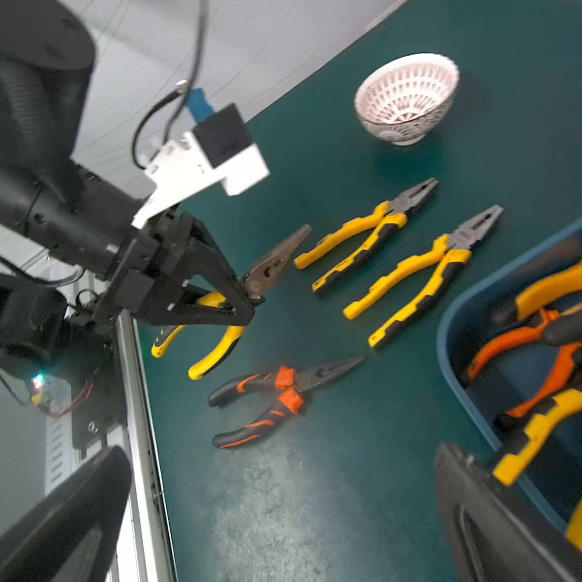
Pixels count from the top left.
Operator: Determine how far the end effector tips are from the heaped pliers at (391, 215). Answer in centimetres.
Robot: 32.2 centimetres
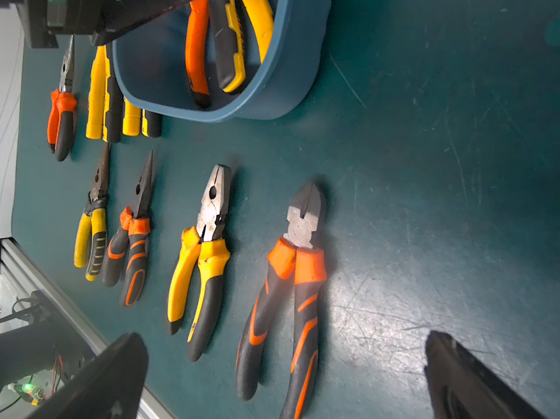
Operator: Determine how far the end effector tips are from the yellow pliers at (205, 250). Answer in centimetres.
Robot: 16.1 centimetres
